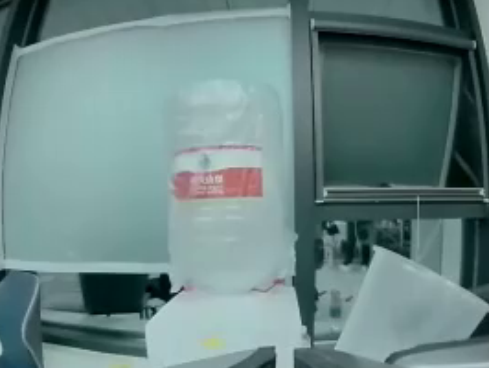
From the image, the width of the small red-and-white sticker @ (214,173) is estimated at 9.4cm.
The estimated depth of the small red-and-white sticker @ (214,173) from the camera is 50.8cm.
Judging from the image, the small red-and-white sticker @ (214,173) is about 17.5cm long.
